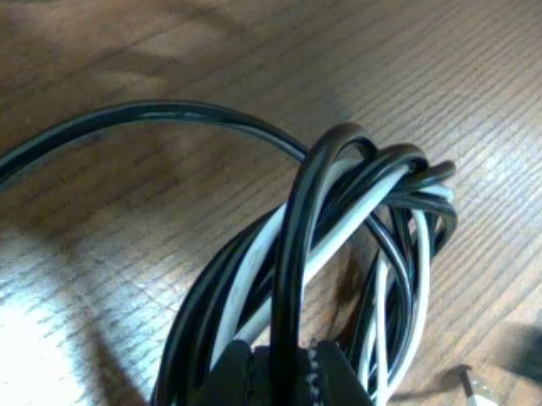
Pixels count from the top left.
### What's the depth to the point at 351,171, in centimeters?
12.0 centimeters from the camera.

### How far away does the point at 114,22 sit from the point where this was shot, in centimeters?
It's about 12.5 centimeters away.

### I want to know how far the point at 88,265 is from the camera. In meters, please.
Estimated at 0.129 meters.

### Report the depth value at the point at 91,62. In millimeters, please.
Maybe 123 millimeters.

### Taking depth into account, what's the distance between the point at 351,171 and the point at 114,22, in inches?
Just about 2.5 inches.

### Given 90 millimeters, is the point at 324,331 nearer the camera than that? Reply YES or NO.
NO

